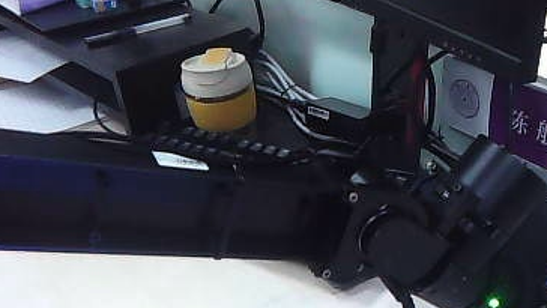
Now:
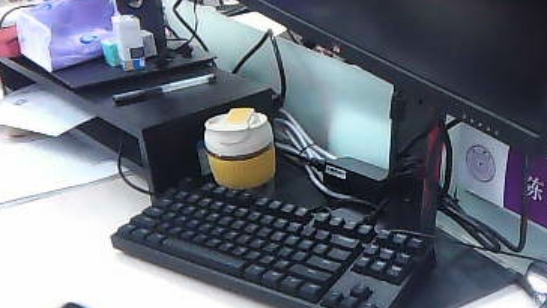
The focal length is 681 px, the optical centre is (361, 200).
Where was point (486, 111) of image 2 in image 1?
[467, 38]
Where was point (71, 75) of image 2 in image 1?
[41, 19]
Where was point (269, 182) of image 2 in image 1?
[250, 125]
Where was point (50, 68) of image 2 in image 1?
[18, 11]
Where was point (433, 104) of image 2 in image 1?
[414, 34]
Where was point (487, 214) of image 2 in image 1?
hidden
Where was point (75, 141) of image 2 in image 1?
[49, 88]
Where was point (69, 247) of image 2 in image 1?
hidden
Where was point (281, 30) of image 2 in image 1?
out of view
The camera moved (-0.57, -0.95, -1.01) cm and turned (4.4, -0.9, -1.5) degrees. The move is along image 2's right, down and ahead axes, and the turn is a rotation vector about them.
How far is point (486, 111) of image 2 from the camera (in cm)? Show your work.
In image 1: (467, 38)
Lens distortion: small
Without the rotation = (467, 38) rotated by (-4.4, 0.9, 1.5) degrees = (480, 95)
Shift in y = 95 - 111 = -16 px
Pixels from centre = 95 - 200 = -105 px
Depth = (focal length * move down - pixels from centre * move ahead) / shift = (681 * (-0.95) - (-105) * (-1.01)) / (-16) = (-646.95 - 106.05) / (-16) = -753 / (-16) = 47.1 cm
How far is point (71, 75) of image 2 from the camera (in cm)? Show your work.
In image 1: (41, 19)
Lens distortion: small
Without the rotation = (41, 19) rotated by (-4.4, 0.9, 1.5) degrees = (63, 67)
Shift in x = 63 - 71 = -8 px, too small to triangulate
Estimated depth: about 96.7 cm
